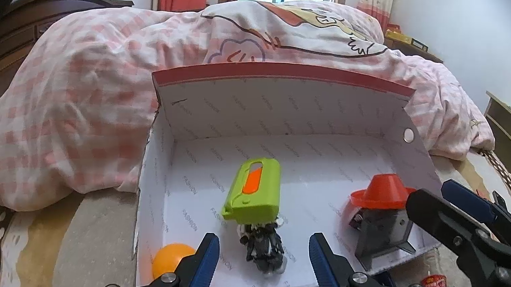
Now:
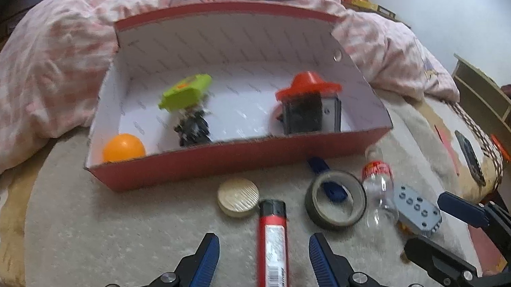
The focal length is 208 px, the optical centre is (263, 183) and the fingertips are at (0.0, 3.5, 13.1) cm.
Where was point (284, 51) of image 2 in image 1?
[354, 125]
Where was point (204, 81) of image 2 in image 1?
[275, 181]
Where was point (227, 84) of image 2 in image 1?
[294, 168]
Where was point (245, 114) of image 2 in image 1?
[316, 214]
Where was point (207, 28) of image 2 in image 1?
[272, 94]
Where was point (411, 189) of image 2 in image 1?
out of view
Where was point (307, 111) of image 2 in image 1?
[382, 220]
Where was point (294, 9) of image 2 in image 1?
[373, 80]
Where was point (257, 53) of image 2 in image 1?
[325, 127]
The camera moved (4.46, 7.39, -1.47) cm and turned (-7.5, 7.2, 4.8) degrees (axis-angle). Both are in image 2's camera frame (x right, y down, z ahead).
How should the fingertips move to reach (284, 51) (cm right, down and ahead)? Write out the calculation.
In image 1: (354, 125)
Lens distortion: too large to triangulate
Estimated depth ≈ 24.7 cm
Right of the camera ≈ 3.1 cm
Down from the camera ≈ -18.5 cm
From the fingertips = (right, down, depth) - fingertips = (3.1, -18.5, 24.7) - (0.0, 3.5, 13.1) = (3.1, -22.0, 11.6) cm
If I closed now, would that point be between the fingertips? no
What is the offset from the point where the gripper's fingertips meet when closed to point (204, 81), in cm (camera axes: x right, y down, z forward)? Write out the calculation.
In image 1: (275, 181)
Lens distortion: too large to triangulate
Estimated depth ≈ 17.8 cm
Right of the camera ≈ -5.6 cm
Down from the camera ≈ -9.9 cm
From the fingertips = (right, down, depth) - fingertips = (-5.6, -9.9, 17.8) - (0.0, 3.5, 13.1) = (-5.6, -13.4, 4.7) cm
If I closed now, would that point be between the fingertips? no
